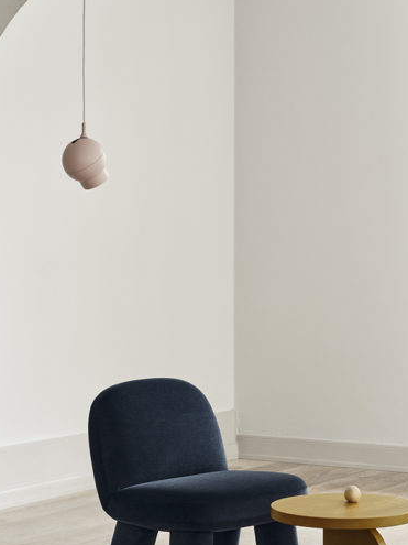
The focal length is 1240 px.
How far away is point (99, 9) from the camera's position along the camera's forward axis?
752 centimetres

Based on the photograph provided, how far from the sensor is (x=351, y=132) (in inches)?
328

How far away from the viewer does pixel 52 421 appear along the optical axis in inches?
280

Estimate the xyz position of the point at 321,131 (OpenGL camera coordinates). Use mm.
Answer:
(802, 961, -8451)

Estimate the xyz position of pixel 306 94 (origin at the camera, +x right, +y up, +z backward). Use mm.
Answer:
(704, 1227, -8523)

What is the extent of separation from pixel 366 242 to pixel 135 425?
363cm

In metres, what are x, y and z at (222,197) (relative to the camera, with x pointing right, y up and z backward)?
(0.13, 0.53, -8.74)

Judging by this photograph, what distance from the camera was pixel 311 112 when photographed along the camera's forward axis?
8.49 meters

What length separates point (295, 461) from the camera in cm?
847

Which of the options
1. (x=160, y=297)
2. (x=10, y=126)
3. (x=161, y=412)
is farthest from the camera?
(x=160, y=297)

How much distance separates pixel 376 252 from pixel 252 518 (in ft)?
12.6

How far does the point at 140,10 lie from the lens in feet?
25.9

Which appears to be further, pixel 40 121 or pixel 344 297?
pixel 344 297

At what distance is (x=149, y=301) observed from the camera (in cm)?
794

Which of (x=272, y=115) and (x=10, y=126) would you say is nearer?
(x=10, y=126)

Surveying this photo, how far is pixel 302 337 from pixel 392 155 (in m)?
1.39

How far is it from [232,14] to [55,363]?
3.10 metres

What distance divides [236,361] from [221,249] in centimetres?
81

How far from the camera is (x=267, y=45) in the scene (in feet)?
28.6

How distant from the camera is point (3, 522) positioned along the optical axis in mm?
6300

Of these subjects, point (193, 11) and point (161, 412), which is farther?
point (193, 11)

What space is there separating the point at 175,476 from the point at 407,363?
3.37 metres

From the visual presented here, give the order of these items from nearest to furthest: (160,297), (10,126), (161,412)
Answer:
(161,412) < (10,126) < (160,297)
